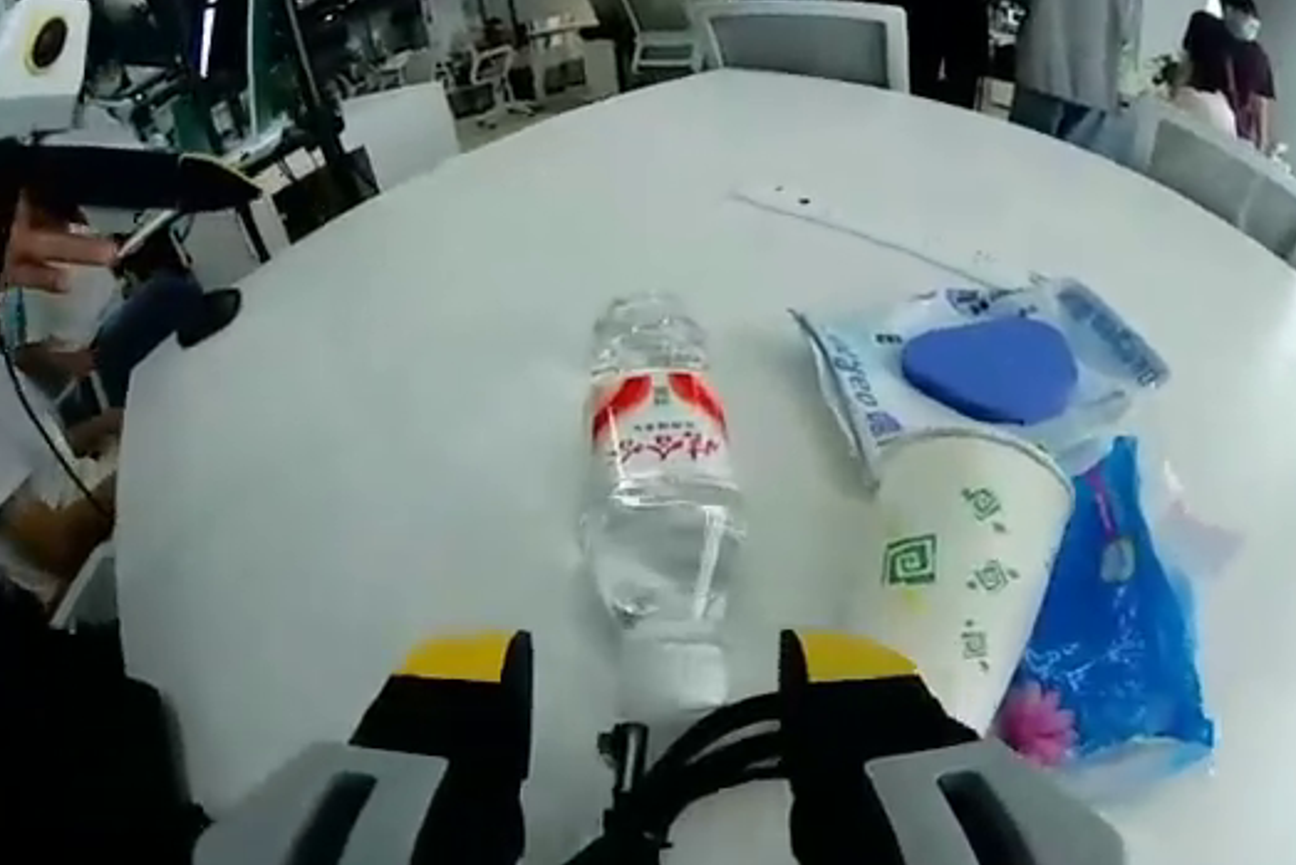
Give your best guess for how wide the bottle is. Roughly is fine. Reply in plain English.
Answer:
About 5 cm, judging by the image.
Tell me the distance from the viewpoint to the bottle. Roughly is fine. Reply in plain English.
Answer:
Roughly 16 cm from the viewpoint.
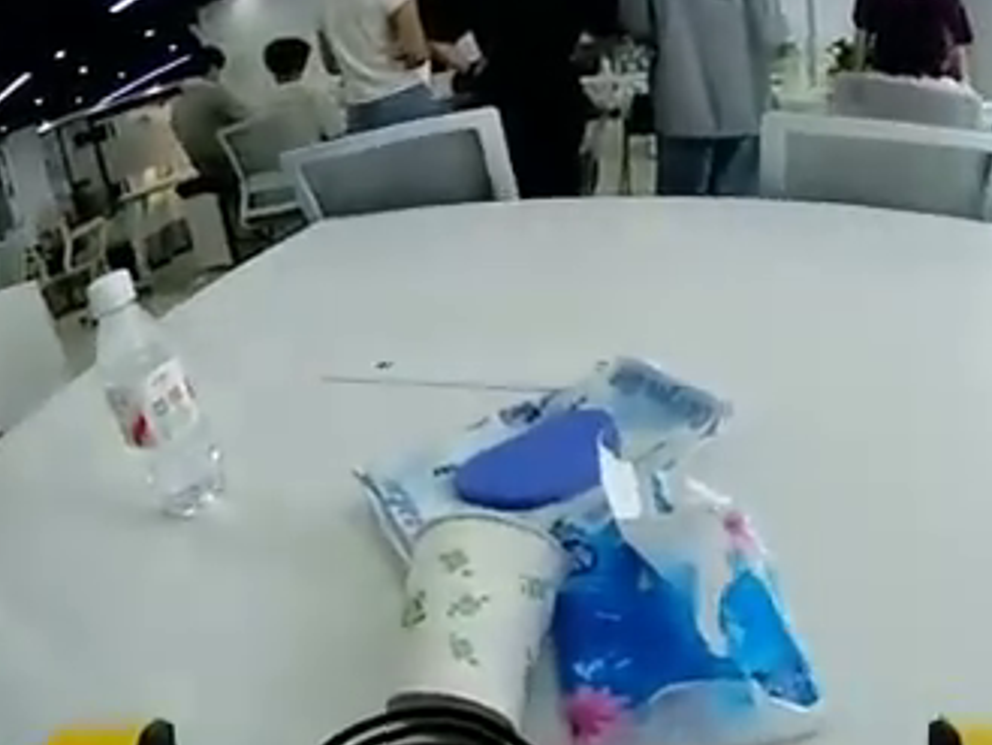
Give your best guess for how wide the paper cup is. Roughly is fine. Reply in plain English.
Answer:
About 6 cm, judging by the image.
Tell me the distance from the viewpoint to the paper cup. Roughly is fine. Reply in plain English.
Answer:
Roughly 26 cm from the viewpoint.
